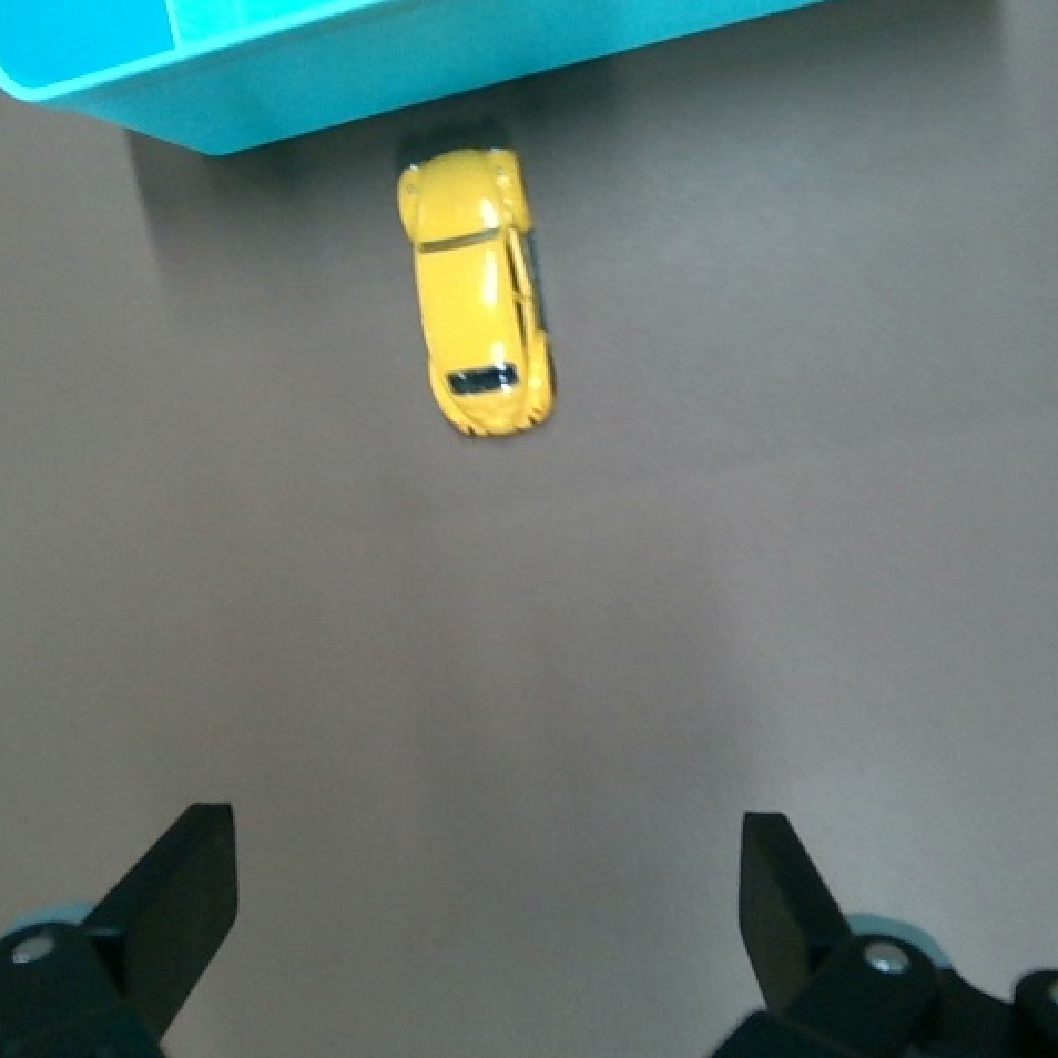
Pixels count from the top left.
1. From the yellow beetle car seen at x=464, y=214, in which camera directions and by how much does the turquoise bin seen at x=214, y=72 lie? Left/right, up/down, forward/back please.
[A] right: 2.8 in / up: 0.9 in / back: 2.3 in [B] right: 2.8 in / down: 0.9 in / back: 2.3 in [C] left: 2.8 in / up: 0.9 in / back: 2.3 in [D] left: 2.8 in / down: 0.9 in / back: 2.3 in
[C] left: 2.8 in / up: 0.9 in / back: 2.3 in
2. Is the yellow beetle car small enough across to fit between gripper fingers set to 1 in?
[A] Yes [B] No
[B] No
